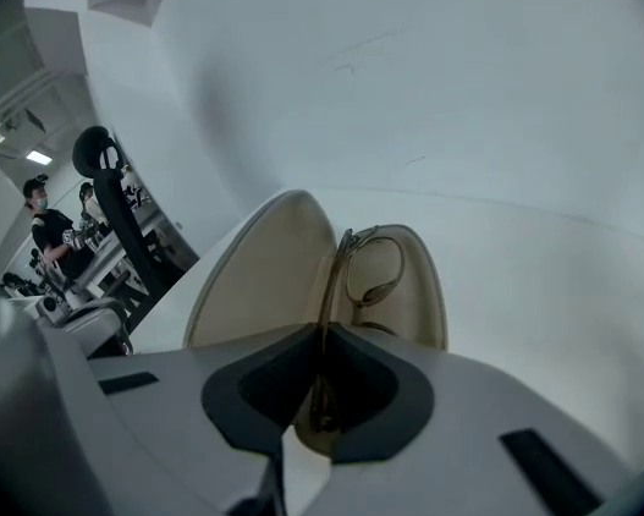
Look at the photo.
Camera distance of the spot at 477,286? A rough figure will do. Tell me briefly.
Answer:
The camera is 5 in from the spot at 477,286.
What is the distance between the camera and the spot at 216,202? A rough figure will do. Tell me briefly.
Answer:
I'd estimate 21 in.
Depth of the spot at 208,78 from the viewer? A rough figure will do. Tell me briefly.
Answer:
I'd estimate 9 in.
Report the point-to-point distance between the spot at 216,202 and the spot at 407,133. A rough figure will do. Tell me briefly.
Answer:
My estimate is 23 in.
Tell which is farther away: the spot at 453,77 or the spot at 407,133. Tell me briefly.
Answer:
The spot at 407,133.
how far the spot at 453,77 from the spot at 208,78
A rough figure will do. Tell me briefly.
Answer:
approx 17 in
